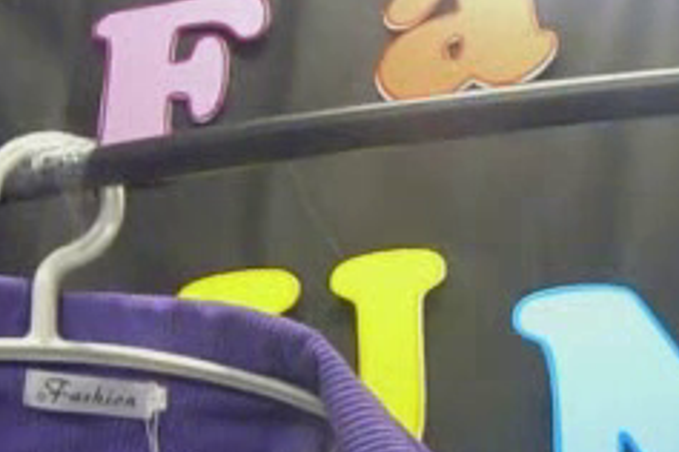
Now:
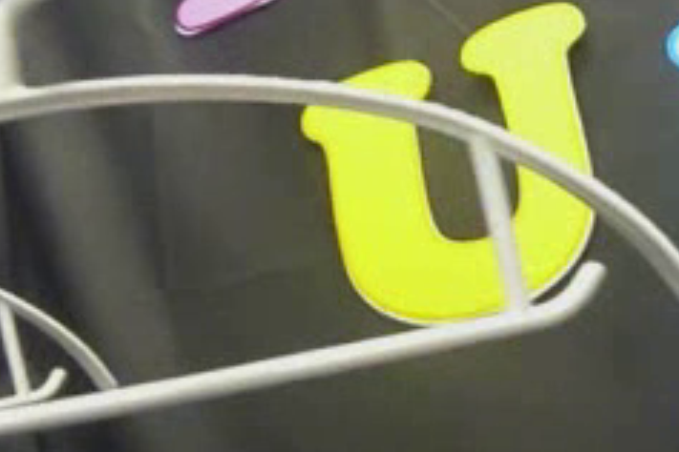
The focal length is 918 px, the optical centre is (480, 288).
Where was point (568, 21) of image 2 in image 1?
[431, 267]
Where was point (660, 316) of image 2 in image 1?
out of view
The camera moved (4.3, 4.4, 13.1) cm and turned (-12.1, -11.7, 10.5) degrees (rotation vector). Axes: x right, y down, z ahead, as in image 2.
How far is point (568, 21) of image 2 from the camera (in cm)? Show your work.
In image 1: (431, 267)
Lens distortion: too large to triangulate
Depth by eye ~ 82.2 cm
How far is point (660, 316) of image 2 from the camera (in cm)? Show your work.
In image 1: out of view, so can't triangulate
Depth by eye ~ 72.4 cm
